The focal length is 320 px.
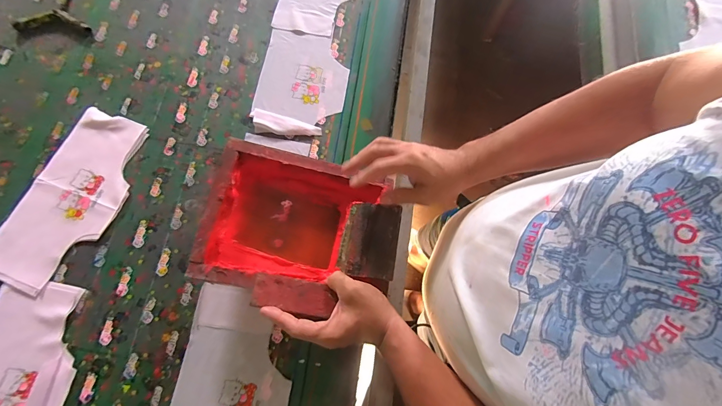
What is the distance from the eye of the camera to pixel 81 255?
0.525 metres

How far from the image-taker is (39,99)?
1.970 feet

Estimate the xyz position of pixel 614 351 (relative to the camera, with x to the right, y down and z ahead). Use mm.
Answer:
(168, 99, 215)

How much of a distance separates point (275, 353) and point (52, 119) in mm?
583

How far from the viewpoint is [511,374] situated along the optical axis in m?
0.285

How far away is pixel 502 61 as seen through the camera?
5.584ft

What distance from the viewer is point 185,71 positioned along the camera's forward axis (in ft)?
2.043

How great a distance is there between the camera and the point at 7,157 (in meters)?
0.568

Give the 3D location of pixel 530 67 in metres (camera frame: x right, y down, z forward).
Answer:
(0.879, -0.703, 1.681)

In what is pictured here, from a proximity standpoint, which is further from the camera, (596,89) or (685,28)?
(685,28)

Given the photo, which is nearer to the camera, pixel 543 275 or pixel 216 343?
pixel 543 275

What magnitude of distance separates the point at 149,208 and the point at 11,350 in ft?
0.899

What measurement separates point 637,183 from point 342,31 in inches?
23.13

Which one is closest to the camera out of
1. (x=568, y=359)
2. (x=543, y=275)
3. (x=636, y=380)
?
(x=636, y=380)

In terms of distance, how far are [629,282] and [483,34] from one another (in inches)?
70.03

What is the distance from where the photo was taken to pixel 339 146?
0.584 metres

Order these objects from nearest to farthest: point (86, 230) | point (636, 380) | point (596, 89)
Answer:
point (636, 380) → point (596, 89) → point (86, 230)

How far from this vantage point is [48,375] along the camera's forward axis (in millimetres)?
475

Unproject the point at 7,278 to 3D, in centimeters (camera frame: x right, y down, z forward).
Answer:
(-55.4, 11.8, 50.8)

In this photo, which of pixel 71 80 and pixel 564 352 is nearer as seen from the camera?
pixel 564 352

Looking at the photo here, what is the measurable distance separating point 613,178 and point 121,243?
0.659 m

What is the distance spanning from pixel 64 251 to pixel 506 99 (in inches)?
73.06

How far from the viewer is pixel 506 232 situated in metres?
0.344
